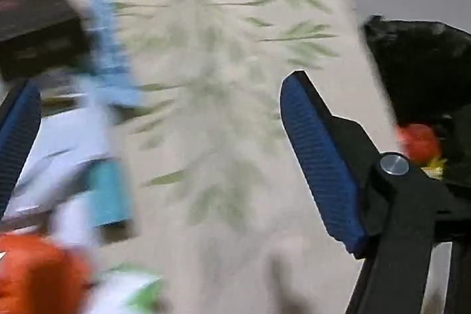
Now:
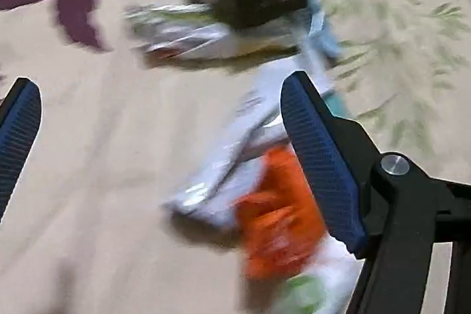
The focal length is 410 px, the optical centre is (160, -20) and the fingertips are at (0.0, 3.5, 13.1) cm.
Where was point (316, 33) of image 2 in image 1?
[106, 80]
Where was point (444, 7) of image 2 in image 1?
[302, 26]
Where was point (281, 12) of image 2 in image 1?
[58, 59]
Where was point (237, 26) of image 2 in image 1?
[9, 78]
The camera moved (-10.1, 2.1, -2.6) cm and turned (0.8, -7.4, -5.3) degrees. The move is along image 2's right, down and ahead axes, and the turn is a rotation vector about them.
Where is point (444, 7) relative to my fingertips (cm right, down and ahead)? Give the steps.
Same point in image 1: (302, 26)
Lens distortion: too large to triangulate
Estimated depth ≈ 25.9 cm
Right of the camera ≈ 21.8 cm
Down from the camera ≈ 2.1 cm
From the fingertips = (right, down, depth) - fingertips = (21.8, 2.1, 25.9) - (0.0, 3.5, 13.1) = (21.8, -1.4, 12.8) cm
Between the fingers? no
